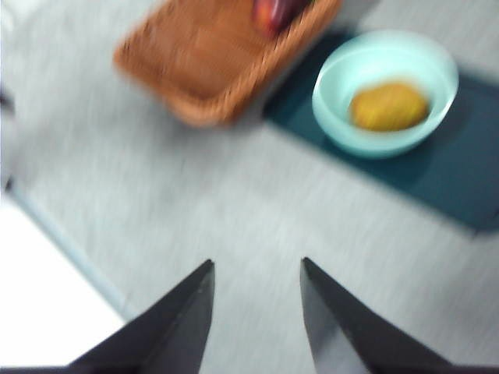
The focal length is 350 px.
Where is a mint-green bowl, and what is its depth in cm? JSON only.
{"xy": [336, 85], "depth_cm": 35.8}
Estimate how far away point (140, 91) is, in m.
0.474
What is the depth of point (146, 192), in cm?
40.3
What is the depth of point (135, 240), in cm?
38.1
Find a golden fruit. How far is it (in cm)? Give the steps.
Location: (387, 107)
Edges: (387, 81), (390, 131)
Span in pixels = √((390 - 387)² + (131 - 81)²) = 50 px
Real span ≈ 4.9 cm
Depth = focal length × real span / span in pixels = 350 × 4.9 / 50 = 34.3 cm
